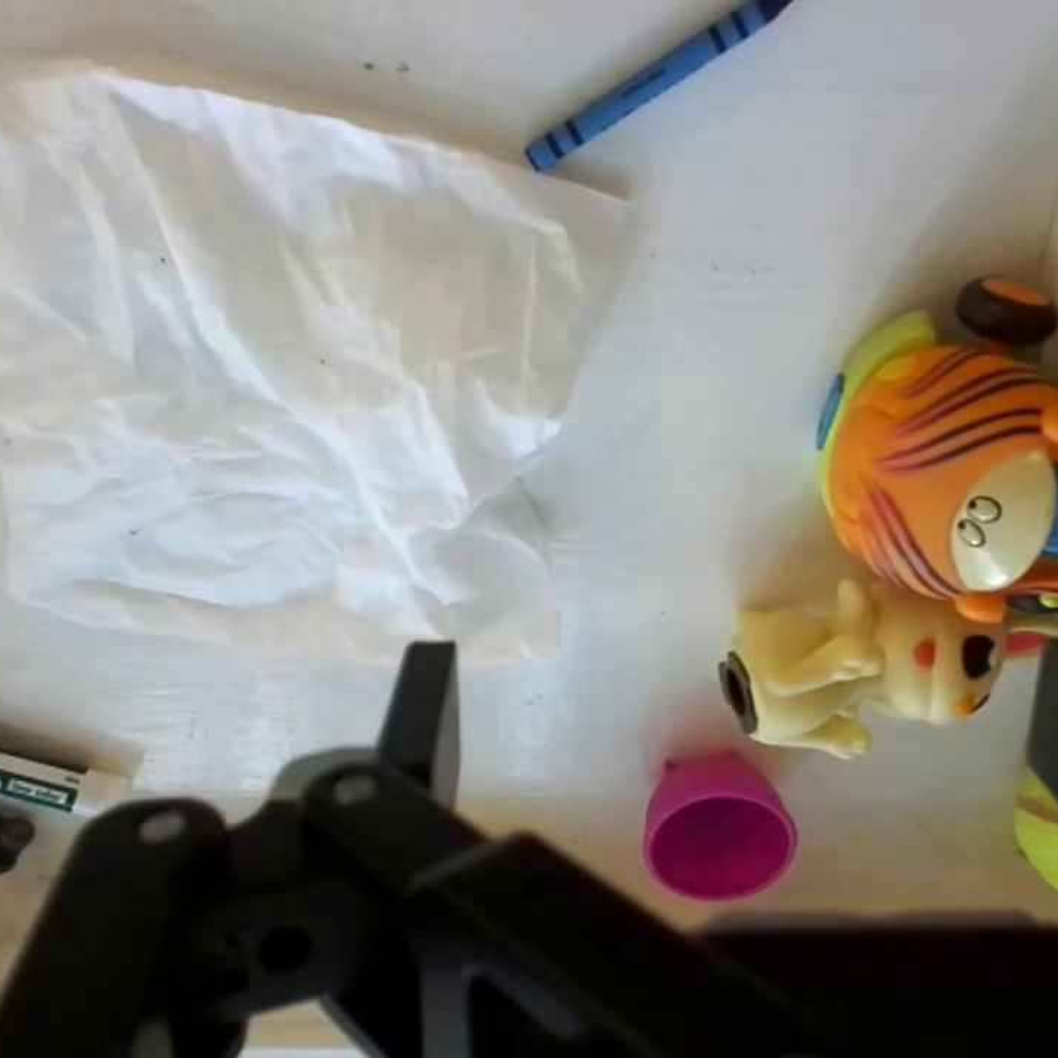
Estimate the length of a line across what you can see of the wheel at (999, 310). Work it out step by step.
True size ~ 2.8 cm
Edges: (957, 300), (1057, 325)
Size in the image = sqrt((1057 - 957)**2 + (325 - 300)**2) = 103 px
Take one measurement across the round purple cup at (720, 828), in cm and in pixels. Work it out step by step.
True size ~ 5.9 cm
Edges: (720, 754), (720, 900)
Size in the image = 900 - 754 = 146 px
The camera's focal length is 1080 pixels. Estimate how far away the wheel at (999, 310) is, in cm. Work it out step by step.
Depth = focal length * true size / size in the image = 1080 * 2.8 / 103 = 29.4 cm
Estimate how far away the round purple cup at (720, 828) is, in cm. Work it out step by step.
Depth = focal length * true size / size in the image = 1080 * 5.9 / 146 = 43.6 cm
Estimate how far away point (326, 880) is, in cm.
10.9
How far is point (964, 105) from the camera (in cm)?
30.2
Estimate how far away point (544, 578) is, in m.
0.384
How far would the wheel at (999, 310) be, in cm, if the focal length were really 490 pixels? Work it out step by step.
Depth = focal length * true size / size in the image = 490 * 2.8 / 103 = 13.3 cm
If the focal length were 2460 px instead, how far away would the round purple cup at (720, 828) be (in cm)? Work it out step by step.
Depth = focal length * true size / size in the image = 2460 * 5.9 / 146 = 99.4 cm
